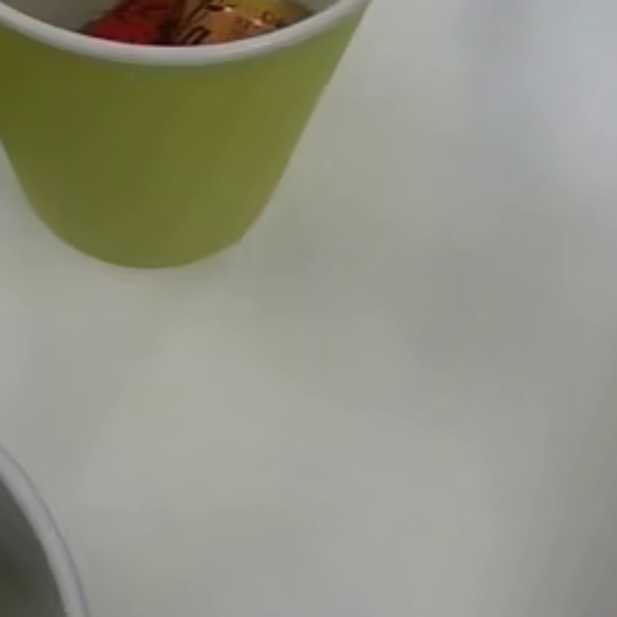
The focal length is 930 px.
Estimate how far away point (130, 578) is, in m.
0.489
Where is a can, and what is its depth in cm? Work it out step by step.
Location: (220, 5)
Edge pixels: (187, 8), (304, 8)
Apparent size = 304 - 187 = 117 px
Physical size ~ 6.4 cm
Distance = focal length * physical size / apparent size = 930 * 6.4 / 117 = 50.9 cm
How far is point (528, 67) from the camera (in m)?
0.614
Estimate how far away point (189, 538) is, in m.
0.499
